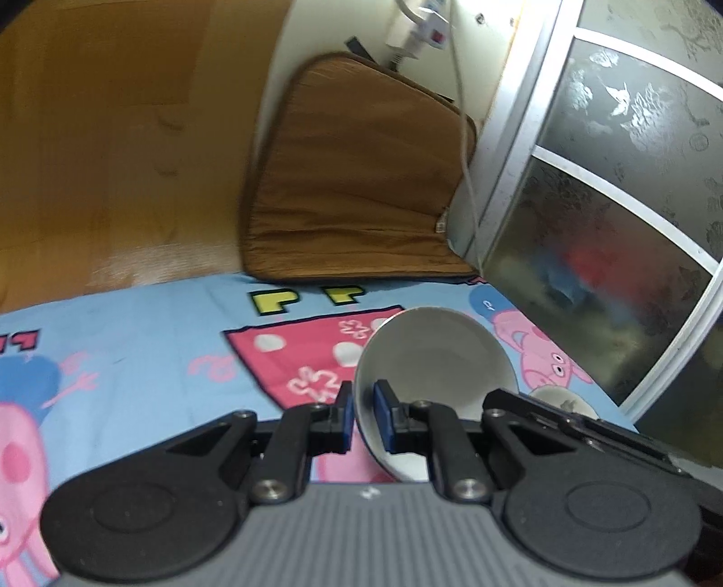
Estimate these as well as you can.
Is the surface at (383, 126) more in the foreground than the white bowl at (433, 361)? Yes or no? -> no
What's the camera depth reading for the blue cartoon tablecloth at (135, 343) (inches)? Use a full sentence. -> The estimated depth of the blue cartoon tablecloth at (135, 343) from the camera is 9.4 inches.
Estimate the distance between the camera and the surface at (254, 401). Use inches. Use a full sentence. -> The z-distance from the camera to the surface at (254, 401) is 9.2 inches.
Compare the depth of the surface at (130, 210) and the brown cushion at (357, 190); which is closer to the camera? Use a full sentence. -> For the surface at (130, 210) versus the brown cushion at (357, 190), closer to the camera is the surface at (130, 210).
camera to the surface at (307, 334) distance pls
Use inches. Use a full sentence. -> The range from the camera to the surface at (307, 334) is 12.3 inches.
